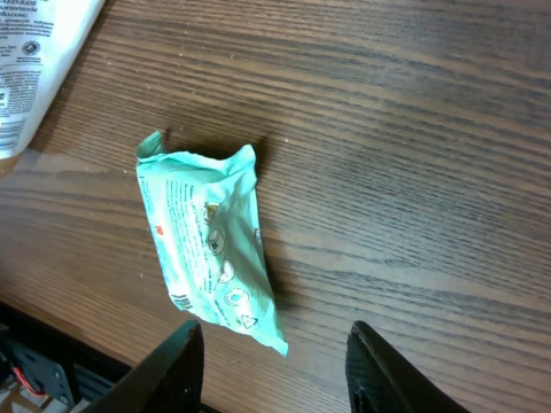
Quick one: the spot at column 75, row 178 or the spot at column 307, row 146, which is farther out from the camera?
the spot at column 75, row 178
Does the spot at column 74, row 116 or the spot at column 511, row 274 sit farther from the camera?
the spot at column 74, row 116
Which lies at a shorter distance from the camera: the spot at column 545, row 125 or the spot at column 417, row 305?
the spot at column 545, row 125
Looking at this photo, what's the depth of the spot at column 200, row 202, in inches?
roughly 6.5 inches
The spot at column 74, row 116 from the spot at column 417, row 305, distance, in inches?
roughly 8.8 inches
Roughly how far is the spot at column 307, row 146 from the spot at column 545, row 125 in the actual scene, in inches?
roughly 3.6 inches
Find the real distance, not the image one, between the spot at column 75, row 178 and the spot at column 200, row 202. (in inches)
roughly 5.3 inches
